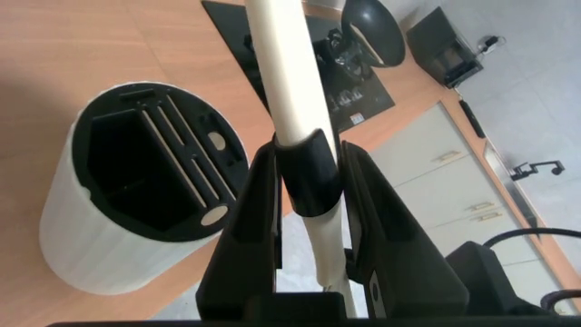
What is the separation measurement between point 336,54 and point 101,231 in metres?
0.806

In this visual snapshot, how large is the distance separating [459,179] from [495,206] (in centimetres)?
23.3

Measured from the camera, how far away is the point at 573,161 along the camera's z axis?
1.593 meters

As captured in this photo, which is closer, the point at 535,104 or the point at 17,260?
the point at 17,260

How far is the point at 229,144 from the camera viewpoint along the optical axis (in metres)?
0.279

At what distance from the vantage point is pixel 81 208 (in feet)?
0.645

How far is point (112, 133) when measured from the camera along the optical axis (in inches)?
8.67

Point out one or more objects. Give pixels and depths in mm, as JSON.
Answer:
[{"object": "holder", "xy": [82, 254], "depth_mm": 246}]

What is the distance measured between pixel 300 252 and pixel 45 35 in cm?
143.7

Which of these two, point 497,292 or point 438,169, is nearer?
point 497,292

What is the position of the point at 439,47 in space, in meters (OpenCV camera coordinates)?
(0.763, -0.603, 1.465)

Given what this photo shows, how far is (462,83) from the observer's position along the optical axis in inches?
71.06

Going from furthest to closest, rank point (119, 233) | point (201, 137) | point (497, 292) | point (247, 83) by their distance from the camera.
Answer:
point (247, 83) > point (201, 137) > point (119, 233) > point (497, 292)

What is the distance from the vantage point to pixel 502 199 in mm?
1586

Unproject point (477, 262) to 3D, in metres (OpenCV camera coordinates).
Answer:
(0.091, 0.046, 0.139)

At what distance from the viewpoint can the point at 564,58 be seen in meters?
1.495

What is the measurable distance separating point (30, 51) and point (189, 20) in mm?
331

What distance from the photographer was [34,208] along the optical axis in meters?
0.318
